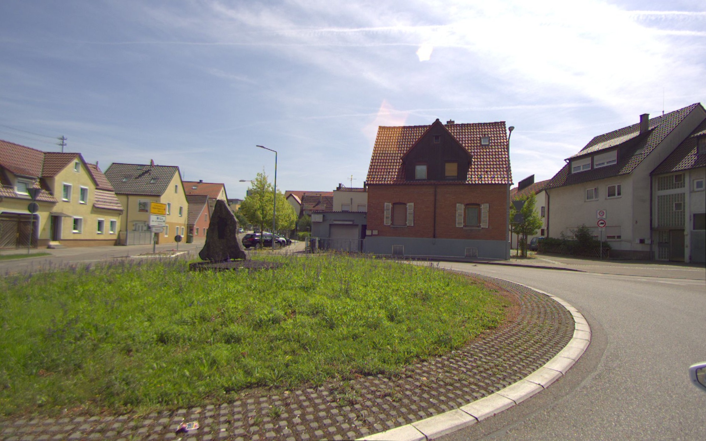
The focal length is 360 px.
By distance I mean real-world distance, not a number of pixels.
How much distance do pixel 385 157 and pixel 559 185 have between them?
18.5m

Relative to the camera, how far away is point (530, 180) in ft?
160

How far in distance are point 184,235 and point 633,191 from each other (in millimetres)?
49662

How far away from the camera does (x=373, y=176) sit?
2550cm

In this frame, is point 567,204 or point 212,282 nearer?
point 212,282

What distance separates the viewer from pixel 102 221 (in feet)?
110

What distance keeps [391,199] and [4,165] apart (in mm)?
26285

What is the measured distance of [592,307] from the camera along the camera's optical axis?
696cm

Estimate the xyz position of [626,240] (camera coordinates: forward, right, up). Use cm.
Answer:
(2697, 2015, -126)

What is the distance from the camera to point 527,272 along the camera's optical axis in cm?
1320

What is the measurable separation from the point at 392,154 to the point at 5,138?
28.7 meters

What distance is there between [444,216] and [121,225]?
35.9m

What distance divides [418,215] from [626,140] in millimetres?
19252

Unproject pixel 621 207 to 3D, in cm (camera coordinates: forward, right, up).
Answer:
(2746, 2018, 116)

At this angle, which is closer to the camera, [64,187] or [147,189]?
[64,187]

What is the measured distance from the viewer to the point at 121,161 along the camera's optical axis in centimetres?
4448

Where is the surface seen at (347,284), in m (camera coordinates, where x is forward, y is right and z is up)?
(6.64, -0.16, -1.08)

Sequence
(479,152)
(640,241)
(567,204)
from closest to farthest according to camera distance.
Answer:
(479,152), (640,241), (567,204)

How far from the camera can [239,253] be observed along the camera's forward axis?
9.03 metres

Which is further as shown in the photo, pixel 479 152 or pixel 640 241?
pixel 640 241

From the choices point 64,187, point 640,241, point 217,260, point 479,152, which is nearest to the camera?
point 217,260

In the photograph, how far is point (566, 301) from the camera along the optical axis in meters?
7.34

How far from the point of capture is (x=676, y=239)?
27516mm
